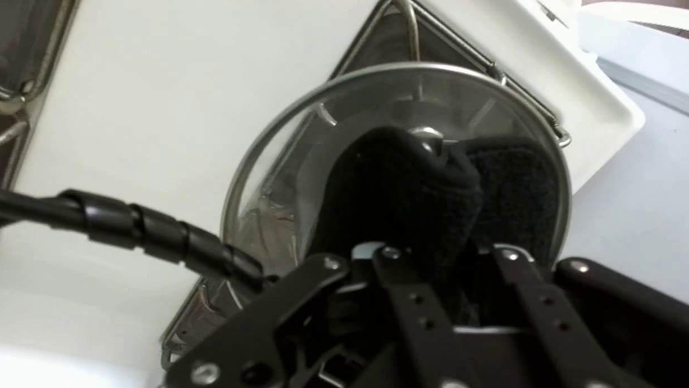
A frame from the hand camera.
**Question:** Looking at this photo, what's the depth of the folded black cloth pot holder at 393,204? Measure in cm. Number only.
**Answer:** 14.6

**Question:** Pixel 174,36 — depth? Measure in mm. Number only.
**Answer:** 294

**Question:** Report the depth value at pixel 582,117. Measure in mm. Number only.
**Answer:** 392

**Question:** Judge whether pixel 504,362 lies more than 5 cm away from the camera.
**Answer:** yes

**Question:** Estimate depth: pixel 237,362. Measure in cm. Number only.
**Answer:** 8.3

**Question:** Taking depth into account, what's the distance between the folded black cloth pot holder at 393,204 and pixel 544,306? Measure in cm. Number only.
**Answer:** 6.3

